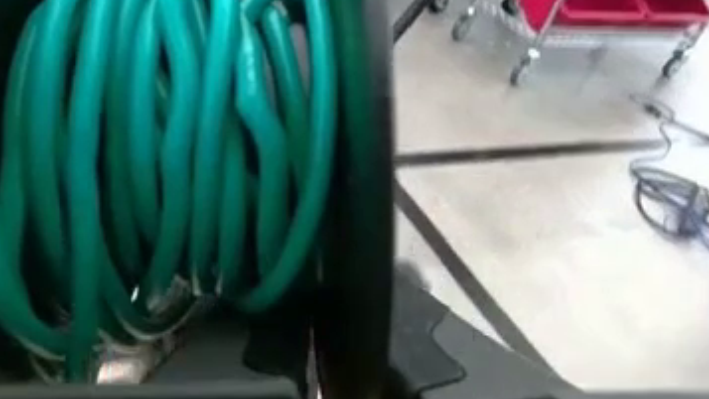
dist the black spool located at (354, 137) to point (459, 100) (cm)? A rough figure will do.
About 270 cm apart.
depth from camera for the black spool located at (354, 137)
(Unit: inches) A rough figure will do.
3 in or so.
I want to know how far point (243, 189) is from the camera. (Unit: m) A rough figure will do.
Roughly 0.08 m from the viewpoint.
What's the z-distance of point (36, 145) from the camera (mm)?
Its depth is about 71 mm.
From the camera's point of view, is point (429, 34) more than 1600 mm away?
Yes
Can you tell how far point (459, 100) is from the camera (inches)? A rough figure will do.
Point (459, 100) sits about 107 in away.
